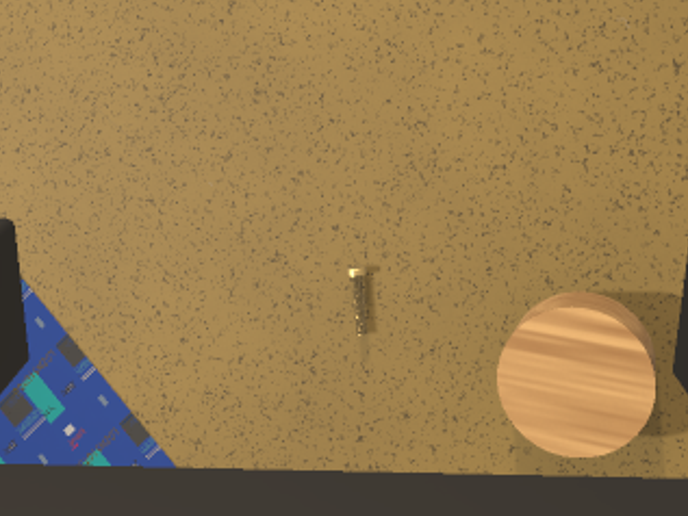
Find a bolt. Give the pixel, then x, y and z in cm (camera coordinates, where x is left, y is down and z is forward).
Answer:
(359,302), at (-0.4, 1.3, 26.4)

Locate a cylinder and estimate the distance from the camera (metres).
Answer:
[578,376], 0.230 metres

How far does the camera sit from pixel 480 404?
0.857 feet

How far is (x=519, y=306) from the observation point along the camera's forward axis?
0.253 metres

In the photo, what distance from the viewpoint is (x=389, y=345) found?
0.877 ft

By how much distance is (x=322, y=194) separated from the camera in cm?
26.7

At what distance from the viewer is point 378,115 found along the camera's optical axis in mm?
258

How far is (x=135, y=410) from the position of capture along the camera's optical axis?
0.980 feet
